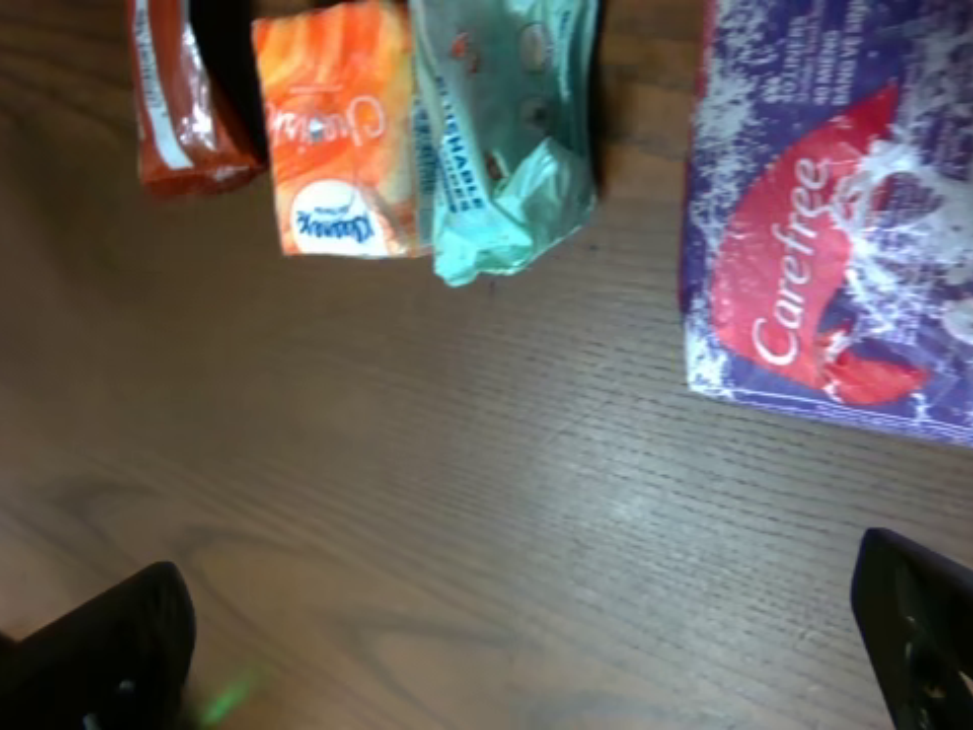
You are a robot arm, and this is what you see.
### Keeping the purple pack visible while masking the green pouch, from which side of the image should a card slide in: right or left?
(1) left
(2) right
1

### If a detector's box for the green pouch landed squarely on the purple pack, is the box displaced to the left or right of where it belongs?
(1) left
(2) right
2

### Advising a photographer using on-camera flash on two matching objects: which risks being overexposed, the packet at (335, 71) or the purple pack?
(1) the packet
(2) the purple pack
2

### Is the packet at (335, 71) less or more of a hazard to an arm working on the right side of the view than to one on the left?
(1) less
(2) more
1

### Poking the packet at (335, 71) so it moves toward the image's vertical centre line: right or left side?
(1) left
(2) right
1

